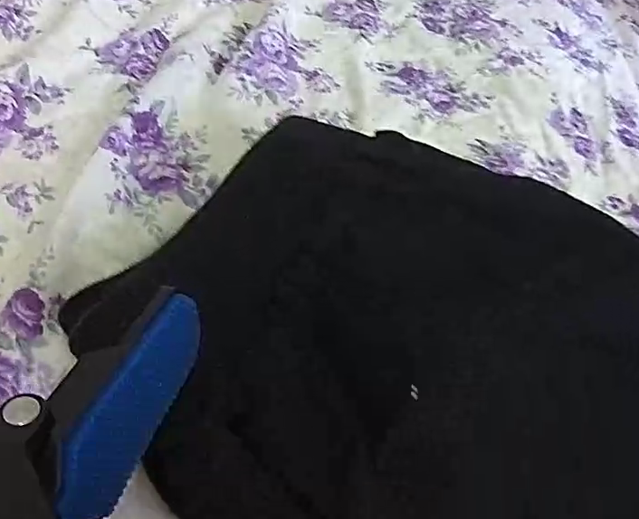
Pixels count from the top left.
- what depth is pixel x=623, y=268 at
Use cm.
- Approximately 18.8 centimetres.
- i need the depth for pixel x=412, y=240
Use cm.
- 17.6 centimetres, roughly.
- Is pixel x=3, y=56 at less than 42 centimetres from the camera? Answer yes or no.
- yes
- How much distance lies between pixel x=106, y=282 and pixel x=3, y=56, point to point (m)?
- approx 0.149 metres
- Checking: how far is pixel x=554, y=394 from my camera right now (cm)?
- It's about 16.3 centimetres away.
